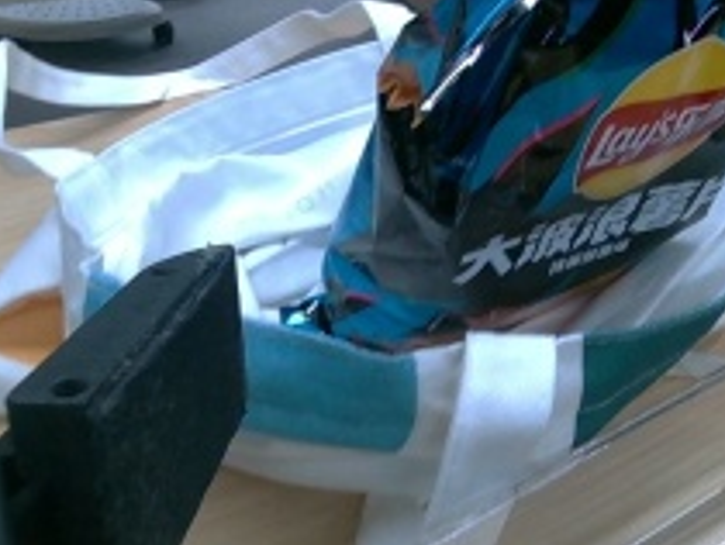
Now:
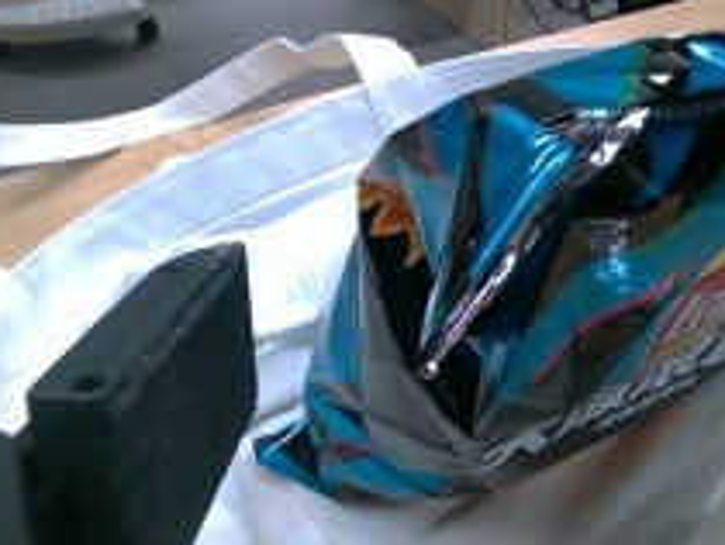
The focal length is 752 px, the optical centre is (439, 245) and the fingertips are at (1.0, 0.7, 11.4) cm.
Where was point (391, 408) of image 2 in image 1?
[393, 244]
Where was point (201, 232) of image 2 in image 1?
[242, 152]
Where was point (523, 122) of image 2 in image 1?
out of view
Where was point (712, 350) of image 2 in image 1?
[638, 214]
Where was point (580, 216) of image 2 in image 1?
[525, 45]
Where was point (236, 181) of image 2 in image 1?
[271, 111]
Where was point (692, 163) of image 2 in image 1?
[597, 17]
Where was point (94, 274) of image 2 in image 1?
[157, 171]
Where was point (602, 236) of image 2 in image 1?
[540, 61]
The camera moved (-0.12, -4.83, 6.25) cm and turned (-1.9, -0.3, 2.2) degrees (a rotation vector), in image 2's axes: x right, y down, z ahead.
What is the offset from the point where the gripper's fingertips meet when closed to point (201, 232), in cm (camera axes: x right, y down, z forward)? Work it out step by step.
Same point in image 1: (242, 152)
Lens distortion: small
With the camera's turn undone = (242, 152) rotated by (1.9, 0.3, -2.2) degrees = (241, 134)
Parallax in y = 134 - 232 = -98 px
Pixels from centre = 134 - 245 = -111 px
Depth = (focal length * move down - pixels from centre * move ahead) / parallax = (752 * (-4.83) - (-111) * 6.25) / (-98) = (-3632.16 - (-693.75)) / (-98) = -2938.41 / (-98) = 30.0 cm
Right of the camera = (x - centre x) * depth / focal length = (201 - 439) * 30.0 / 752 = -9.5 cm
Down from the camera = (y - centre y) * depth / focal length = (232 - 245) * 30.0 / 752 = -0.5 cm
Offset = (right, down, depth) - fingertips = (-9.5, -0.5, 30.0) - (1.0, 0.7, 11.4) = (-10.5, -1.2, 18.6) cm
If I closed now, would that point be between the fingertips? no
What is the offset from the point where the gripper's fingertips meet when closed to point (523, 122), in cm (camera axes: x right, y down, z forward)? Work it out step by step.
Same point in image 1: out of view, so can't triangulate
Estimated depth ~ 10.9 cm
Right of the camera = (x - centre x) * depth / focal length = (523 - 439) * 10.9 / 752 = 1.2 cm
Down from the camera = (y - centre y) * depth / focal length = (122 - 245) * 10.9 / 752 = -1.8 cm
Offset = (right, down, depth) - fingertips = (1.2, -1.8, 10.9) - (1.0, 0.7, 11.4) = (0.2, -2.5, -0.5) cm
If I closed now, would that point be between the fingertips? no
